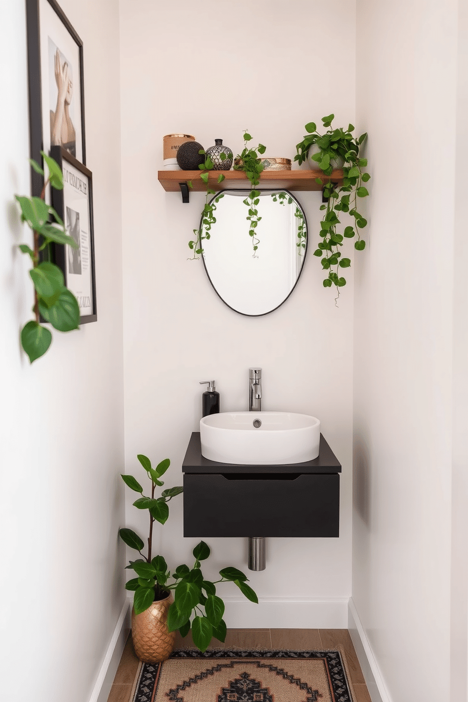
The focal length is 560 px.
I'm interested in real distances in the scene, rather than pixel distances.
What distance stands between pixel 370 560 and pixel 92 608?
3.11 feet

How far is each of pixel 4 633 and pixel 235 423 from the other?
121cm

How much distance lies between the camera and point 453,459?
47.3 inches

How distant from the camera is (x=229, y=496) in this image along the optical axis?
1850 millimetres

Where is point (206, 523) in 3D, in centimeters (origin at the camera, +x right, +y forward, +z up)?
(-9, 186, -57)

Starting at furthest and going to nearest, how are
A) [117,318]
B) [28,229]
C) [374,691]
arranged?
1. [117,318]
2. [374,691]
3. [28,229]

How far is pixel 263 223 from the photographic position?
223 centimetres

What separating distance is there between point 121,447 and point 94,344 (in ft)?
2.07

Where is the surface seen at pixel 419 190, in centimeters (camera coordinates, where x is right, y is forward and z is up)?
(47, 141, 40)

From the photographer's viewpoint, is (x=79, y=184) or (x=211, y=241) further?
(x=211, y=241)

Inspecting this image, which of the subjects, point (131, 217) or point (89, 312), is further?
point (131, 217)

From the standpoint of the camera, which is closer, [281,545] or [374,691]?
[374,691]

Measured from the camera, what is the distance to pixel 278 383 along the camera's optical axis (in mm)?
2287

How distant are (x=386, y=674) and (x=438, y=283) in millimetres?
1240

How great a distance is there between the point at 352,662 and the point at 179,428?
3.57 feet

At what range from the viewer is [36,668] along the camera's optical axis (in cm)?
123

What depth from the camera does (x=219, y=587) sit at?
2.30 metres

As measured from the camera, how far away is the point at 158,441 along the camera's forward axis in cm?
230

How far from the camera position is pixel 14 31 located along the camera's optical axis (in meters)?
1.10

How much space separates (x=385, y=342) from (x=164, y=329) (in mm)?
916

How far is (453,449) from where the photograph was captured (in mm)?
1201

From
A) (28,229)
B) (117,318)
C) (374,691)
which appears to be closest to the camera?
(28,229)

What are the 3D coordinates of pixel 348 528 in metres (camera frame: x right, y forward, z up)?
(0.47, 2.30, -0.73)
